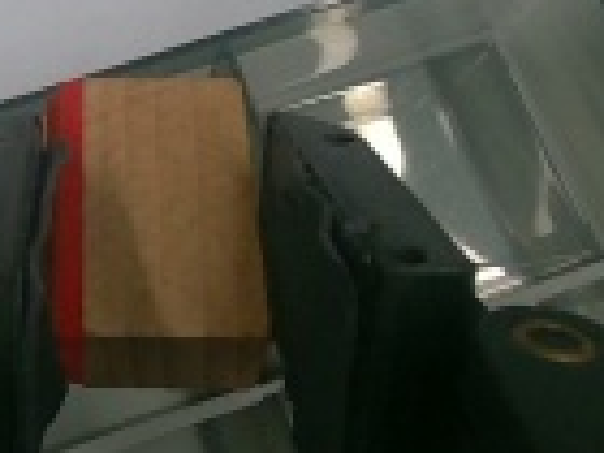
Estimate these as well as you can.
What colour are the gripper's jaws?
Black or very dark grey

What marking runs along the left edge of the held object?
Stripe

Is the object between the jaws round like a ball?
No, it's block-shaped with flat sides.

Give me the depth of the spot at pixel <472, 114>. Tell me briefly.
Roughly 7.4 inches from the viewpoint.

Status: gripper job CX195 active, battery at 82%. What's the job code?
The job code is CX195.

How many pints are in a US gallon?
Eight pints

